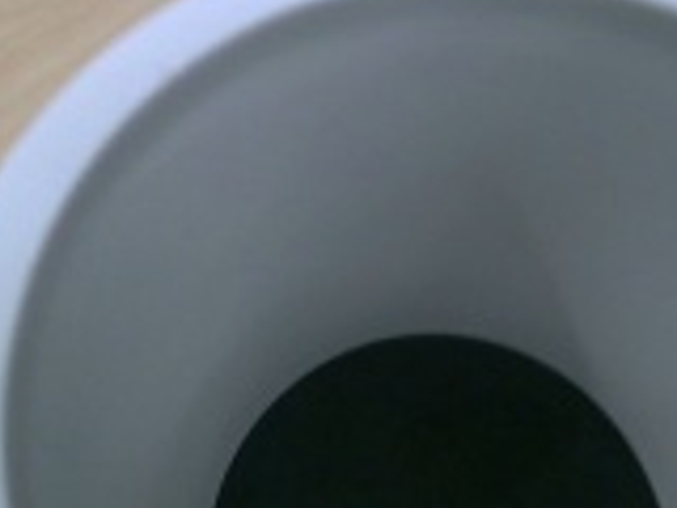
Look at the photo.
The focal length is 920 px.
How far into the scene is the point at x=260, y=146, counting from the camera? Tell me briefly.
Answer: About 8.5 centimetres from the camera.
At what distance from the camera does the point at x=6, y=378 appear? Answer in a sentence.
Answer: The point at x=6, y=378 sits about 6.5 centimetres away.
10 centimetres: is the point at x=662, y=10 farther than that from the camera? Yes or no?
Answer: No
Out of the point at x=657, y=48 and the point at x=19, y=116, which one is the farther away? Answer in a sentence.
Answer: The point at x=19, y=116 is farther.
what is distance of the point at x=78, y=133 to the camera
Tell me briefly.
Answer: Close to 7.1 centimetres.
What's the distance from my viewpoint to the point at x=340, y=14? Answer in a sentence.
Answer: The camera is 7.6 centimetres from the point at x=340, y=14.
